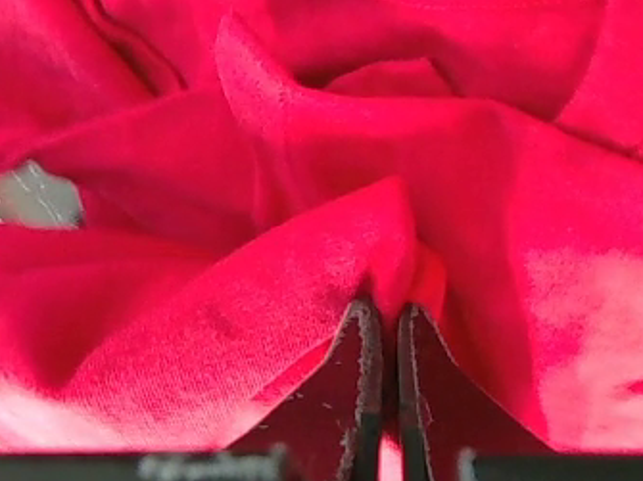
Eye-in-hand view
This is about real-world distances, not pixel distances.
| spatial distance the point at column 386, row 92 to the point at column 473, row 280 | 4.3 cm |
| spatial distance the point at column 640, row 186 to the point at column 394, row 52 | 5.6 cm |
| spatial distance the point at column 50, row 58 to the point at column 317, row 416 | 15.2 cm |
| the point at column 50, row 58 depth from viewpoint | 20.4 cm |
